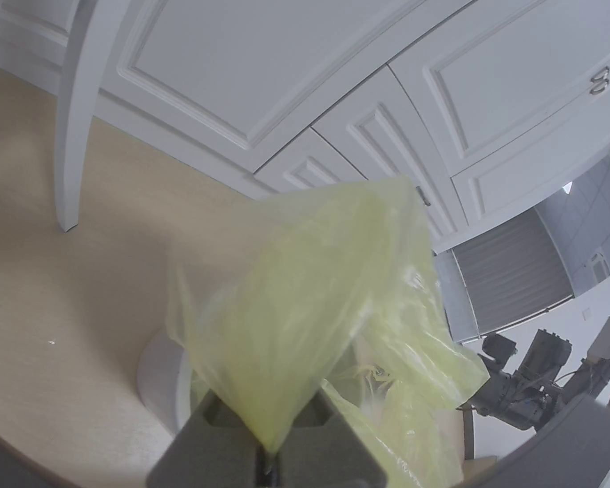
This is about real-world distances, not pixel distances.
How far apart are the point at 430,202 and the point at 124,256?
2.574ft

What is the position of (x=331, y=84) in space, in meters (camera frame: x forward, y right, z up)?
(0.346, 0.054, 0.273)

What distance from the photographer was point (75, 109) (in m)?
0.108

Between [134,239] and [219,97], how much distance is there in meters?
0.294

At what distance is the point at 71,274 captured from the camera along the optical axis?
0.227 metres

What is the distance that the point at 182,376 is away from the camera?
0.403 feet

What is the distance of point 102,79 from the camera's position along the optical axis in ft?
0.803

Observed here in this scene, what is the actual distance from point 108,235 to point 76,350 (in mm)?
187

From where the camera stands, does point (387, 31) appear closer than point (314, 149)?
Yes

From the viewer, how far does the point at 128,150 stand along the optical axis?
360 millimetres

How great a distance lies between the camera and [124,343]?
26.1 centimetres

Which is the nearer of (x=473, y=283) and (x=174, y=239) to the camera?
(x=174, y=239)

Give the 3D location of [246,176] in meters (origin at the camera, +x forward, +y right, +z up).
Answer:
(0.529, -0.140, 0.163)

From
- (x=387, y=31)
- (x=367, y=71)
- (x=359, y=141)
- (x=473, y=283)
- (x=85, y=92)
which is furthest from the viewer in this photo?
(x=473, y=283)

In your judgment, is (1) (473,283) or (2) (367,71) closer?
(2) (367,71)

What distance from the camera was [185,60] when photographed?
0.269 m

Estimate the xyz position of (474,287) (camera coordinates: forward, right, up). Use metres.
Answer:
(4.979, 4.089, -1.099)

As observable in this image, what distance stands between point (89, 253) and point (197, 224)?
21.9cm

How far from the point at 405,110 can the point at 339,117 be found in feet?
0.445

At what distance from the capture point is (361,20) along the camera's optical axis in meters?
0.253

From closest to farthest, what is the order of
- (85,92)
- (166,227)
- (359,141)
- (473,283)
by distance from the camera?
(85,92) < (166,227) < (359,141) < (473,283)

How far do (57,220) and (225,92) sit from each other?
0.354 m

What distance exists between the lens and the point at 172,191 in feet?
1.379
